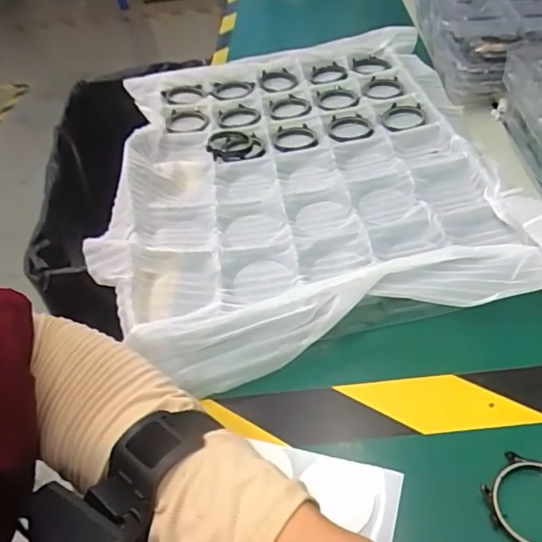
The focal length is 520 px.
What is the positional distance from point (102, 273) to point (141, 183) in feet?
0.362

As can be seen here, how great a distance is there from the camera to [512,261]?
1.119 feet

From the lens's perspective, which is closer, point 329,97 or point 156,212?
point 156,212

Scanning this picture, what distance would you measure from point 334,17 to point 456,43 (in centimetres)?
63.3

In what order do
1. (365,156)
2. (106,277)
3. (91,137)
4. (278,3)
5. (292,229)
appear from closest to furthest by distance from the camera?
(106,277) < (292,229) < (365,156) < (91,137) < (278,3)

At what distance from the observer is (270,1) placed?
1.174m

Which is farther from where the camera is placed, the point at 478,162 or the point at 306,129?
the point at 306,129

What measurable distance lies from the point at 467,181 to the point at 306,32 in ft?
3.010

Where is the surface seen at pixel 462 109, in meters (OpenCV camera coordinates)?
(0.206, -0.173, 0.535)

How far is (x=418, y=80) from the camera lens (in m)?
0.573

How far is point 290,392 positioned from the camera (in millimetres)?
337

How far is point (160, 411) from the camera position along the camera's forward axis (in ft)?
0.904

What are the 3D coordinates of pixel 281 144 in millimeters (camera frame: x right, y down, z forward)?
(13, -131, 540)

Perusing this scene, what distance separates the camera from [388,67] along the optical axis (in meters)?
0.614

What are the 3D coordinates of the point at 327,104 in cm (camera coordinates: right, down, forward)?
(6.6, -19.1, 58.9)

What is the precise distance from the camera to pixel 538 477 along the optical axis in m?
0.266

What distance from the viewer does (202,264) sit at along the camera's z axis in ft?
1.313

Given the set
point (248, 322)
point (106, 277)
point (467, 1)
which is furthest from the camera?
point (467, 1)

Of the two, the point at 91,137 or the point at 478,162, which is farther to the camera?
the point at 91,137

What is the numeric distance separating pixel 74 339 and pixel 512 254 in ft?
0.947

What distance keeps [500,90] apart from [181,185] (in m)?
0.345

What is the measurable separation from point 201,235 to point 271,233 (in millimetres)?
59

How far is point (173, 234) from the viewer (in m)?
0.447
